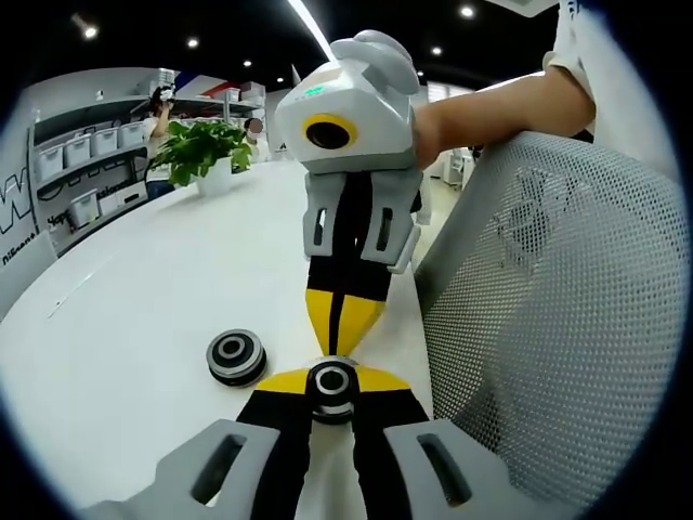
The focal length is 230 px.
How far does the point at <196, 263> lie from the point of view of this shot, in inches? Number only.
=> 10.9
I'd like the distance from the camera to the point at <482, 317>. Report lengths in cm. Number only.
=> 14.5
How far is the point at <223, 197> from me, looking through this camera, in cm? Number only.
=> 62.6
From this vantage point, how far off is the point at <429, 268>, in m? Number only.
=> 0.244
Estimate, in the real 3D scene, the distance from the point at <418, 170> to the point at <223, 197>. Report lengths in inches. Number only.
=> 26.1
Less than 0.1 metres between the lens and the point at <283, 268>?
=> nope
